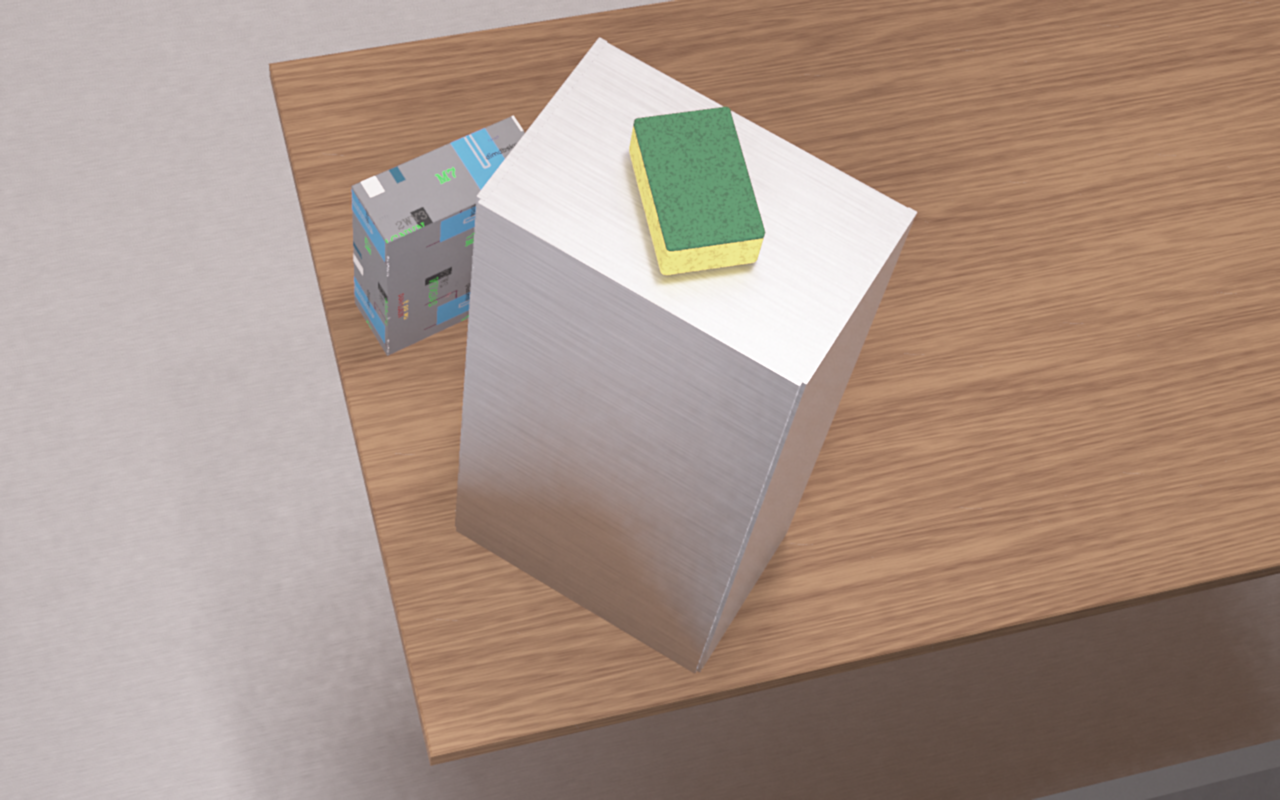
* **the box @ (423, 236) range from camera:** 1.9 metres
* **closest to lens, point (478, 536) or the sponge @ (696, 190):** the sponge @ (696, 190)
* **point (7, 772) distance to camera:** 2.7 metres
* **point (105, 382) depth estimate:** 2.9 metres
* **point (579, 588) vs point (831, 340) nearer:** point (831, 340)
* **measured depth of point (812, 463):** 1.9 metres
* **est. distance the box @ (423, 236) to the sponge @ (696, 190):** 0.5 metres
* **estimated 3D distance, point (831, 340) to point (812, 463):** 0.4 metres
